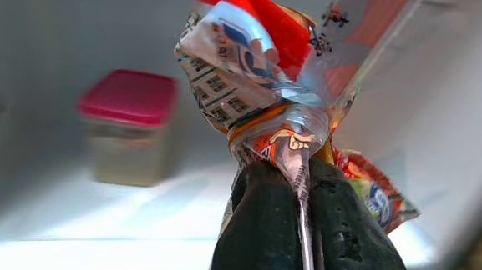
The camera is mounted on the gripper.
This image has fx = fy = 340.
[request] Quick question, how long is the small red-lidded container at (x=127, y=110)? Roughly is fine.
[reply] 0.10 meters
